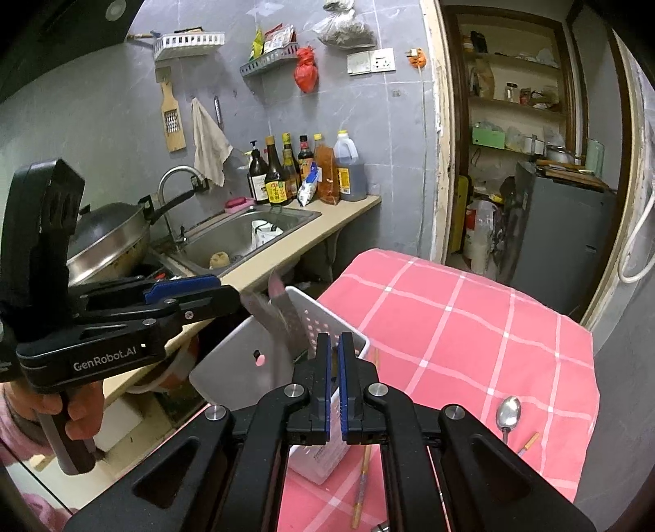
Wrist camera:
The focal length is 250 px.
In this image, is point (x=245, y=214) over 500 mm away from the camera? Answer yes or no.
Yes
In this image, is point (x=461, y=427) over 30 mm away from the camera? Answer yes or no.
Yes
In this image, is point (x=282, y=309) over 400 mm away from the camera? Answer yes or no.
No
In this image, is point (x=327, y=251) over 790 mm away from the camera? Answer yes or no.
Yes
In this image, is point (x=323, y=278) over 2000 mm away from the camera? Answer yes or no.
No
In this image, is point (x=190, y=391) over 300 mm away from the camera? Answer yes or no.
Yes
Find the real distance, not the image one, between point (x=327, y=251) and point (x=282, y=309).
About 802 mm
